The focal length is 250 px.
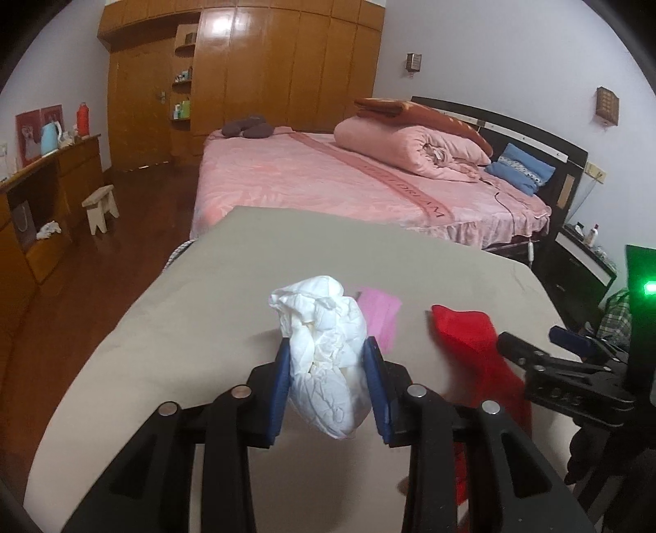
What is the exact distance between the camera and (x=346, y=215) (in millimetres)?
576

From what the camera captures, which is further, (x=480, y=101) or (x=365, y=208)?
(x=480, y=101)

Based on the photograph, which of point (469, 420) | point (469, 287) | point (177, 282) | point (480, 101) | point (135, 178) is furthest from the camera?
point (135, 178)

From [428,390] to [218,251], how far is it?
0.926 feet

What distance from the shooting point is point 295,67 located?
7.042 ft

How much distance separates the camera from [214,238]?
311mm

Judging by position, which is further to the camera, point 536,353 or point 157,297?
point 157,297

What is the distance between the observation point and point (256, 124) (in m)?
1.447

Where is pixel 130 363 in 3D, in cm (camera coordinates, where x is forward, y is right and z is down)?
(15.3, -16.6, 7.1)

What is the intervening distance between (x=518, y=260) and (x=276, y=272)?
4.546ft

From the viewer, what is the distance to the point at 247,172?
0.720 m

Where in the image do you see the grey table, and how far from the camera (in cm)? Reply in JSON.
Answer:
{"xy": [246, 263], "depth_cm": 27.7}

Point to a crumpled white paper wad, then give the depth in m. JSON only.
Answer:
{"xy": [324, 353], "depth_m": 0.107}

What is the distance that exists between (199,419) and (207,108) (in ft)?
10.169

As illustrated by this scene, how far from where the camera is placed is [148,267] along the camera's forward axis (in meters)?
1.063

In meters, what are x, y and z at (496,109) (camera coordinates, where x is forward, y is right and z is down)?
(1.363, 1.390, -1.406)

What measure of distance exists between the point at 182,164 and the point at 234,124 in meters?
1.615

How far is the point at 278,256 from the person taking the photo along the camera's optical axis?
11.59 inches

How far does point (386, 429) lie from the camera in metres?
0.066
